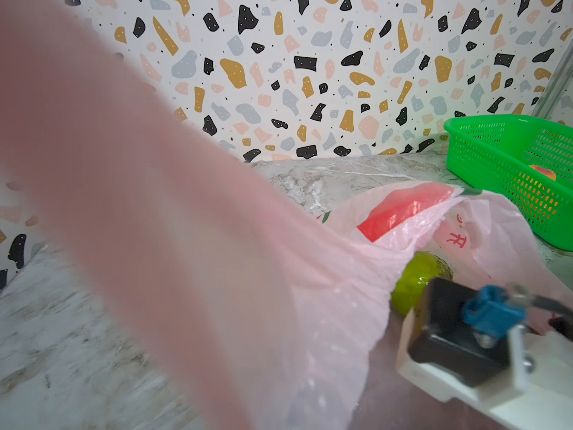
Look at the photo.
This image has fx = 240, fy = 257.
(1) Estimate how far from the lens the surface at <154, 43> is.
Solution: Depth: 507 mm.
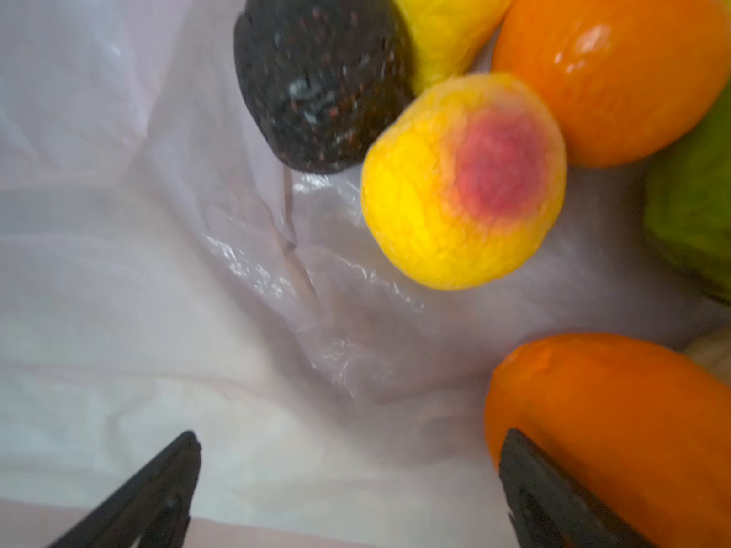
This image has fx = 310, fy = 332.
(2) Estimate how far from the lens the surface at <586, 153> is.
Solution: Depth: 94 mm.
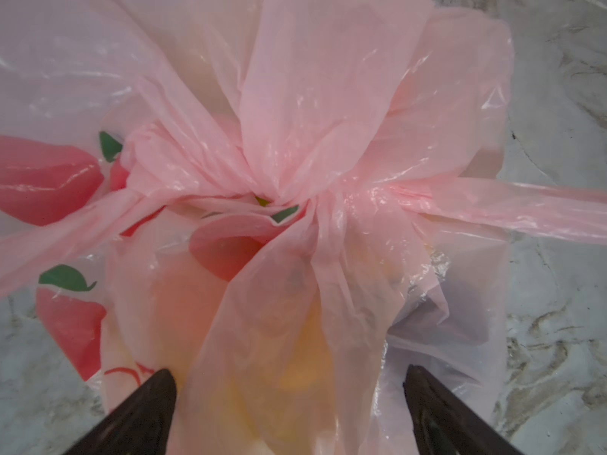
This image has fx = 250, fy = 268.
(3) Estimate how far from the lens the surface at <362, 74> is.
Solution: Depth: 90 mm.
